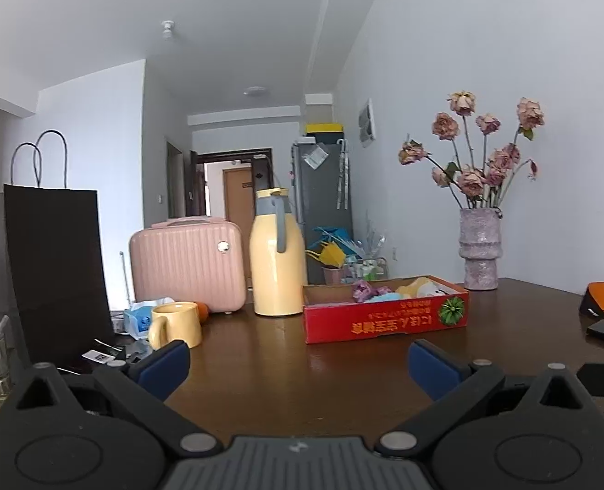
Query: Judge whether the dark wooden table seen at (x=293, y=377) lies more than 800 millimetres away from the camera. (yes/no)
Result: no
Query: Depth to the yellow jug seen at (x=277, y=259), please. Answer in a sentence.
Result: From the viewpoint of this photo, the yellow jug seen at (x=277, y=259) is 795 millimetres away.
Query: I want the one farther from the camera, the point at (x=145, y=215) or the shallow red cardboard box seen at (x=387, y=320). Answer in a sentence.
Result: Comparing the point at (x=145, y=215) with the shallow red cardboard box seen at (x=387, y=320), the object at greater depth is the point at (x=145, y=215).
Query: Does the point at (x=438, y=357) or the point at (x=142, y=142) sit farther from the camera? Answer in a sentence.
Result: Of the point at (x=438, y=357) and the point at (x=142, y=142), the one with the larger depth is the point at (x=142, y=142).
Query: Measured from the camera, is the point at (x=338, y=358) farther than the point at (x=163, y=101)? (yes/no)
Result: no
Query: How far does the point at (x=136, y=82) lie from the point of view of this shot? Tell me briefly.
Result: The point at (x=136, y=82) sits 2711 millimetres from the camera.
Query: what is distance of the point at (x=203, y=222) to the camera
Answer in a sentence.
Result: Measured from the camera, the point at (x=203, y=222) is 838 millimetres away.
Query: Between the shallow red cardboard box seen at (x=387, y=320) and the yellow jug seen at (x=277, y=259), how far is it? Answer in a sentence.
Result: Going straight from the yellow jug seen at (x=277, y=259) to the shallow red cardboard box seen at (x=387, y=320) covers 308 millimetres.
